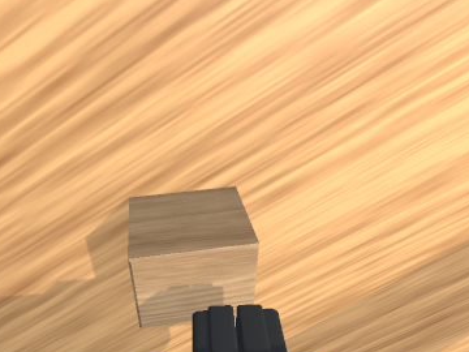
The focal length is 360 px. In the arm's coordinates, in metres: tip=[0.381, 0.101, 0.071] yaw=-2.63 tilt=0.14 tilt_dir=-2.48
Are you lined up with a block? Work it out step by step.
Block: pixel (190, 254)
Spot straight below the gripper: (222, 272)
Offset right in the picture ≈ -0.012 m
Offset up in the picture ≈ 0.013 m
Picture right, in the arm's axes = (cos(yaw), sin(yaw)) = (cos(-2.63), sin(-2.63)) = (-0.872, -0.490)
Picture up, in the arm's axes = (-sin(yaw), cos(yaw)) = (0.490, -0.872)
Move = offset right × picture right + offset up × picture up = -0.012 × (-0.872, -0.490) + 0.013 × (0.490, -0.872) = (0.017, -0.005) m
New position = tip + move = (0.381, 0.101) + (0.017, -0.005) = (0.398, 0.096) m
Length of the move = √(0.017² + (-0.005)²) = 0.018 m
Lined up (within 0.02 m)? 0.018 < 0.02, so yes
